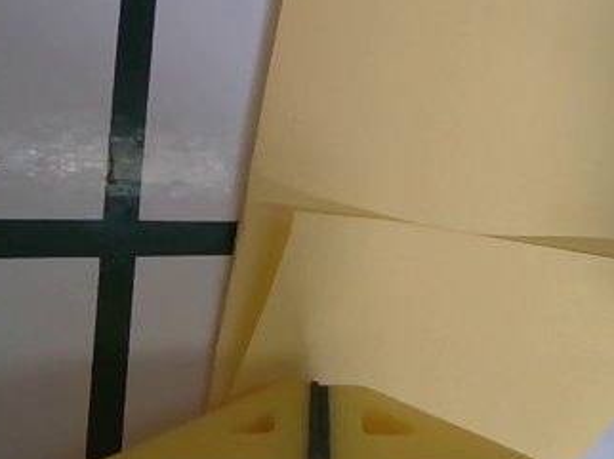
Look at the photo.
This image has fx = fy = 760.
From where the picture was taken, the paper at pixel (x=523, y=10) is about 11.0 cm away.
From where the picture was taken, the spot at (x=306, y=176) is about 9.4 cm away.
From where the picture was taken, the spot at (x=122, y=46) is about 7.9 cm away.
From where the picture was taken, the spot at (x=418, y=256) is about 10.5 cm away.
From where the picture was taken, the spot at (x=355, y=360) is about 10.2 cm away.
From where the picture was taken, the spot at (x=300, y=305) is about 9.6 cm away.
